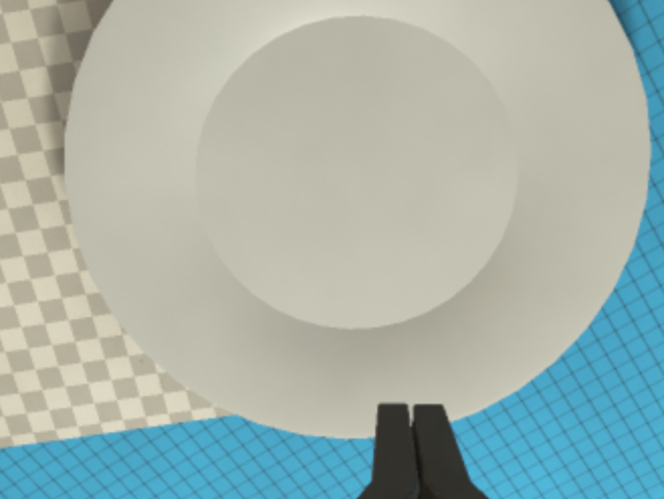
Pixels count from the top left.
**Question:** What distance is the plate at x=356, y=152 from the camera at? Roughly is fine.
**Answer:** About 31 centimetres

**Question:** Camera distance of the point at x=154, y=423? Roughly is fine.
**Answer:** About 35 centimetres

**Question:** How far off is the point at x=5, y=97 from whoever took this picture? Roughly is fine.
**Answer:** About 30 centimetres

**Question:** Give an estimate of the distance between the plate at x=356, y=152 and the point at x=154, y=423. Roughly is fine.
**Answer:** About 15 centimetres

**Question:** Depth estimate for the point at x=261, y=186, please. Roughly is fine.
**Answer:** About 31 centimetres

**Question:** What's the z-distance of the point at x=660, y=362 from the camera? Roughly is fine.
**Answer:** About 34 centimetres

